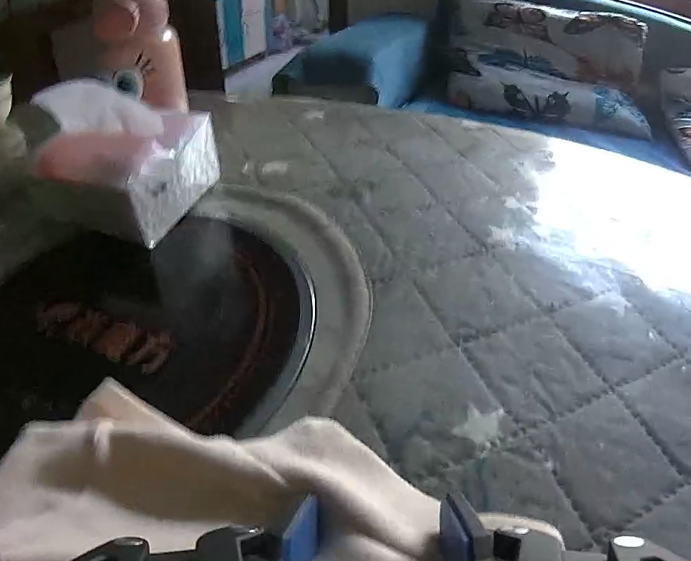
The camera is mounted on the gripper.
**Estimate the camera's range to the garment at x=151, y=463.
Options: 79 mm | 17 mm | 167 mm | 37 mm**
167 mm

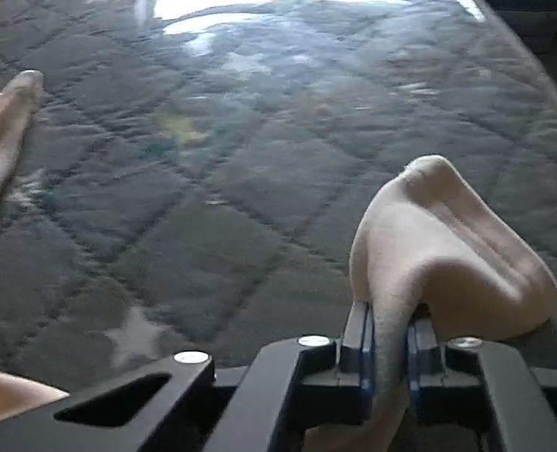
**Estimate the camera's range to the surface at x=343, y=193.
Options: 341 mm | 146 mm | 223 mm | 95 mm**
223 mm

